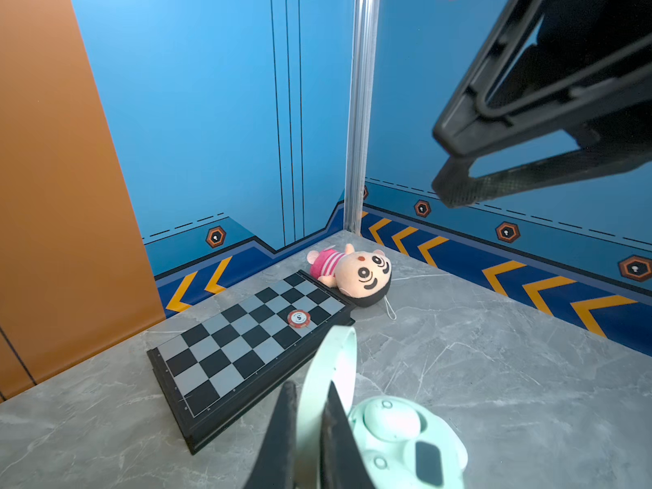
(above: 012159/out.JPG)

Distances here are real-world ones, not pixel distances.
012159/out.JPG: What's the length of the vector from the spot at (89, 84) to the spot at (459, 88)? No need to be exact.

About 48 centimeters

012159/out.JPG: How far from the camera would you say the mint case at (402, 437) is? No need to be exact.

About 11 centimeters

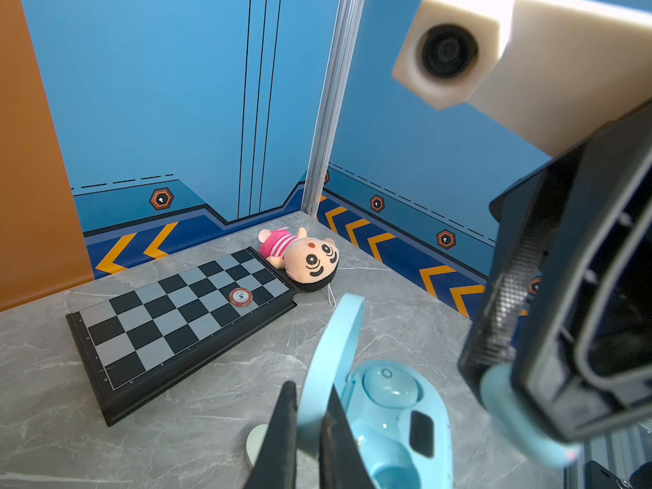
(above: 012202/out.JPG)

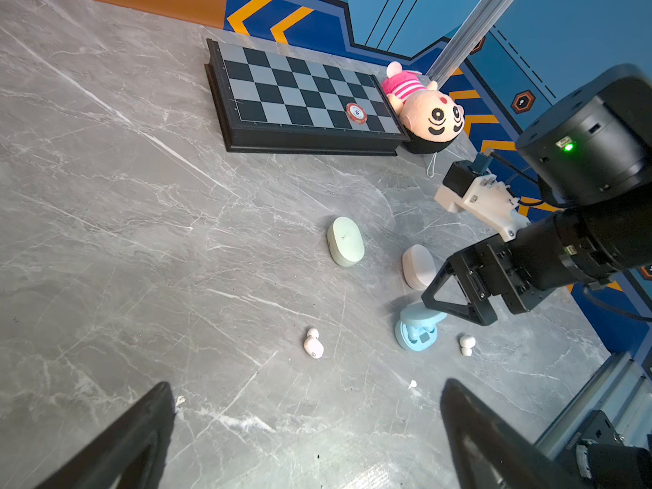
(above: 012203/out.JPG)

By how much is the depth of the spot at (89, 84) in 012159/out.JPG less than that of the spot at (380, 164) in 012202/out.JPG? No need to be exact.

38 centimeters

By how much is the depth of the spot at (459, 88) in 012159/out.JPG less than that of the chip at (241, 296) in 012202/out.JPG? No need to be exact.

38 centimeters

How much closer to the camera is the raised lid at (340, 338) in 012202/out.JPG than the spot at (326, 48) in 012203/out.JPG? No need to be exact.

51 centimeters

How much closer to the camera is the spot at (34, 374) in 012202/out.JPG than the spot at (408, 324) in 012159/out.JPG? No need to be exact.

20 centimeters

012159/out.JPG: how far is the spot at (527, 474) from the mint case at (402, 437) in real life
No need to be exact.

About 36 centimeters

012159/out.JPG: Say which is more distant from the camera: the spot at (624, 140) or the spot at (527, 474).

The spot at (527, 474)

